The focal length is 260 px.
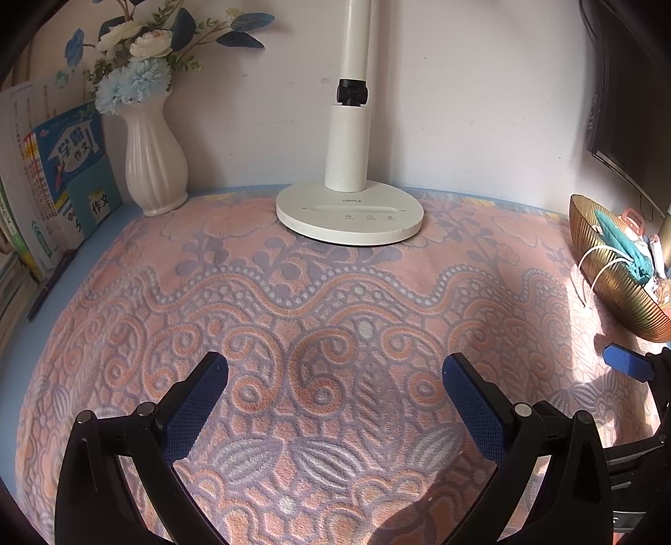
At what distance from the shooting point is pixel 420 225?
24.2 cm

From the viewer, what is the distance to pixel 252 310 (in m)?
0.17

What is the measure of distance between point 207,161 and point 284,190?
158mm

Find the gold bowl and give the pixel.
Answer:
[617, 289]

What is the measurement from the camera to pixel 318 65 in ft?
0.80

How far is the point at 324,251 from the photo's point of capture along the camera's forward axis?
0.722 feet

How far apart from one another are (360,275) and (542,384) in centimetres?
16.9

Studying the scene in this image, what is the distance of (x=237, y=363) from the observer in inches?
5.57

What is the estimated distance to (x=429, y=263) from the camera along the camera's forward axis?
0.21m

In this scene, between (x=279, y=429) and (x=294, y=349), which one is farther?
(x=294, y=349)

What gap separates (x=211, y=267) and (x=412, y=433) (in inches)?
7.50

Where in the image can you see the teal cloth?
(625, 247)

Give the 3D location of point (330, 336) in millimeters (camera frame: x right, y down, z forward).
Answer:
(-1, 36, 162)

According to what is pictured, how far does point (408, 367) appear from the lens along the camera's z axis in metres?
0.15

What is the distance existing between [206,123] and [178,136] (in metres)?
0.05

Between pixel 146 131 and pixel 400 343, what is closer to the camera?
pixel 400 343

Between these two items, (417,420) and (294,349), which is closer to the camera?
(417,420)

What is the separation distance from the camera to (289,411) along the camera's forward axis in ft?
0.41

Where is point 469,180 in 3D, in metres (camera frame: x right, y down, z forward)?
(0.220, -0.161, 0.353)
